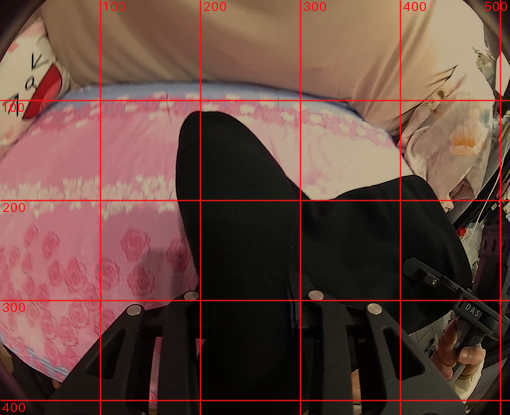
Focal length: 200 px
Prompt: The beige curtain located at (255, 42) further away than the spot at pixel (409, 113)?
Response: no

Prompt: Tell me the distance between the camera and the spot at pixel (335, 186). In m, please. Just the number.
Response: 0.342

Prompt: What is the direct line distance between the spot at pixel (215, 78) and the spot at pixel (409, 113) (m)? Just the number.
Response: 0.716

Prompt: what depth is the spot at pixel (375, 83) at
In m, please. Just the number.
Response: 0.445

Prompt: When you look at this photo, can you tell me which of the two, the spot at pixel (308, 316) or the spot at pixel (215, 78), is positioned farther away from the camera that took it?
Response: spot at pixel (215, 78)

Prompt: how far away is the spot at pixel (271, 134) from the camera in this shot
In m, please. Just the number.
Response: 0.394

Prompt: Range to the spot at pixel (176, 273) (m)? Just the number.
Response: 0.189

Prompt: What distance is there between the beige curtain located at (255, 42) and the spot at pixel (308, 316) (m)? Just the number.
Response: 0.521

